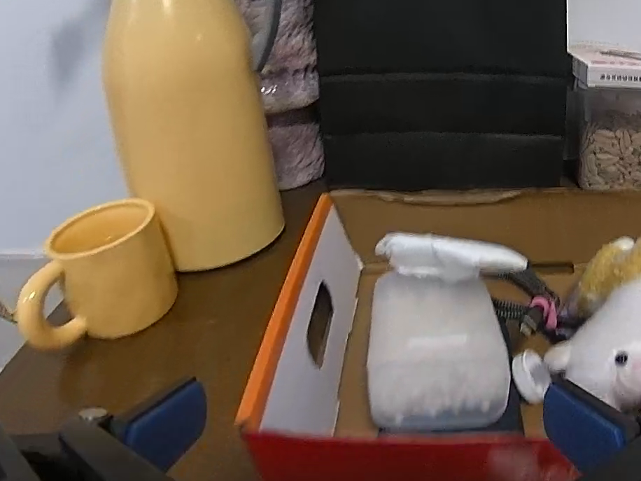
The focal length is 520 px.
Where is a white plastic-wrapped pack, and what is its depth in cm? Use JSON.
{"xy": [435, 344], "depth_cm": 23.4}
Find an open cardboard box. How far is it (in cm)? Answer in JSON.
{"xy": [281, 316], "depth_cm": 25.6}
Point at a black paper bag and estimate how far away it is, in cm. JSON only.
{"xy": [439, 36], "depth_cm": 47.8}
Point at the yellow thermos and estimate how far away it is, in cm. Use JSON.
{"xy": [187, 106], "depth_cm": 37.8}
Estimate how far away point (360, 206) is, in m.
0.388
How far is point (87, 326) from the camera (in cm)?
36.1
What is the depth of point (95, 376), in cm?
33.0
